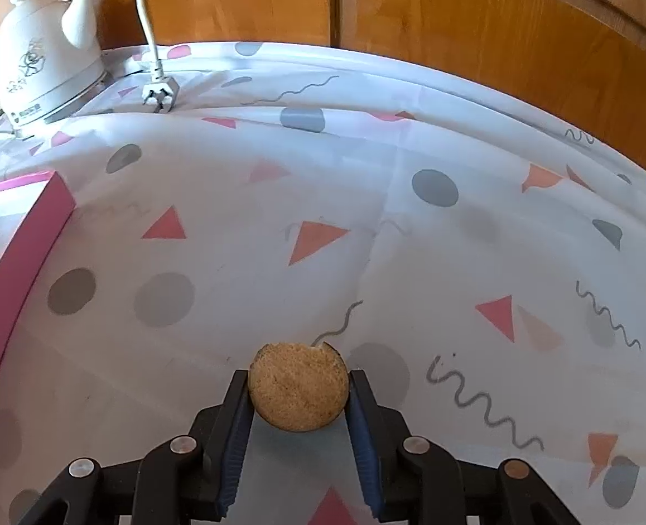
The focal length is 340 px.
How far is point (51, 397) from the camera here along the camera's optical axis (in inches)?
4.41

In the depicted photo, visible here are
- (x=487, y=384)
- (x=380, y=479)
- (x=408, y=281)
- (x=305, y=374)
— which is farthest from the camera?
(x=408, y=281)

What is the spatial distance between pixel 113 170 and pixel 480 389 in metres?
0.265

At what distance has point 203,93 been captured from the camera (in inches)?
11.26

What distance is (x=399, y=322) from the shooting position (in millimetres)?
153

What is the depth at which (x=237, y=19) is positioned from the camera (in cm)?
29.9

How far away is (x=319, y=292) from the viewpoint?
0.160 metres

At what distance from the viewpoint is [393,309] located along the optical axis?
0.515 feet

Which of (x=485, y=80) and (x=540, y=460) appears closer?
(x=540, y=460)

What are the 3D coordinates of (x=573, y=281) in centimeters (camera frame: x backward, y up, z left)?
(-17.2, -0.8, -15.6)

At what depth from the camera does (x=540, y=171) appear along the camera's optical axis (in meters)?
0.185

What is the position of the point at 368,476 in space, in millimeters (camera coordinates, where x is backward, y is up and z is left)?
(-73, -53, -12)

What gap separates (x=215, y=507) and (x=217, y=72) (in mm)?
380

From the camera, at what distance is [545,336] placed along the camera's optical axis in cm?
15.0

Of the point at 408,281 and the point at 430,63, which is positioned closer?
the point at 408,281

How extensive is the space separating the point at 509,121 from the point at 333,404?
27.3 centimetres

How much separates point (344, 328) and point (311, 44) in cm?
30.0

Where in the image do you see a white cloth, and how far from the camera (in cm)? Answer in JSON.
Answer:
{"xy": [418, 245], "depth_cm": 17.9}
